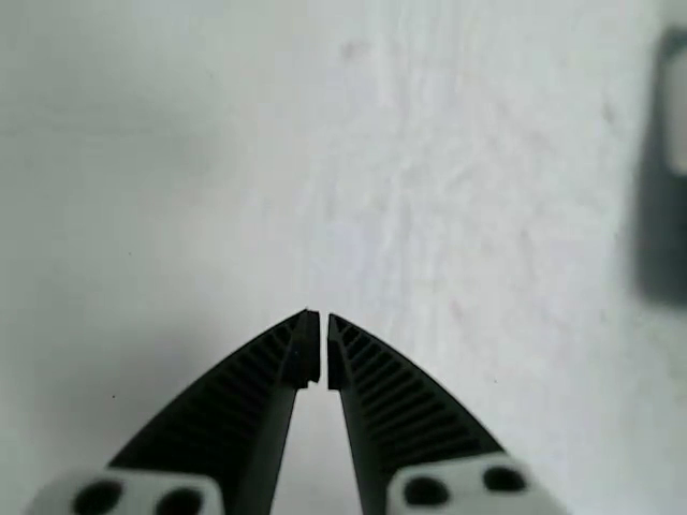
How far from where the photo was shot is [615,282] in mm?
197

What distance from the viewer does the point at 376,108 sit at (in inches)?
7.63

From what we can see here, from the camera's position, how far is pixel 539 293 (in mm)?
201

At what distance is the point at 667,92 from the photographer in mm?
180

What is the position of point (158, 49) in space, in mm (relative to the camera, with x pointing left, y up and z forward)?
(76, 85, 199)

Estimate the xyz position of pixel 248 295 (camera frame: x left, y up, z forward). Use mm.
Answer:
(42, -17, 217)

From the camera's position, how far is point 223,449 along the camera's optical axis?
84 millimetres

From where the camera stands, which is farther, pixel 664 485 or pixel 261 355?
pixel 664 485

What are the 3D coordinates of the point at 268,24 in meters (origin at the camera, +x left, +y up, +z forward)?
(0.029, 0.092, 0.192)

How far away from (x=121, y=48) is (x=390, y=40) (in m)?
0.11

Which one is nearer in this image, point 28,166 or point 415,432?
point 415,432

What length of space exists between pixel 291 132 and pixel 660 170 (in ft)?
0.47

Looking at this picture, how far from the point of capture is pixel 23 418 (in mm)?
246

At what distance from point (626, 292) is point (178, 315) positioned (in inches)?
7.58

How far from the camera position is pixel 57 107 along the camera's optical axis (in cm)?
21.0

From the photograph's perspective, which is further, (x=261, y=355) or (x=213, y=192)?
(x=213, y=192)

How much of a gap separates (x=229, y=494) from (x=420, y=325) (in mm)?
145

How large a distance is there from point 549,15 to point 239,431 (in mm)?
179

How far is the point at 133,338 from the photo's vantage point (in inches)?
9.00

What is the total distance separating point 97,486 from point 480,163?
16.7 cm

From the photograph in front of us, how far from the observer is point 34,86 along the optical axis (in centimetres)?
20.9
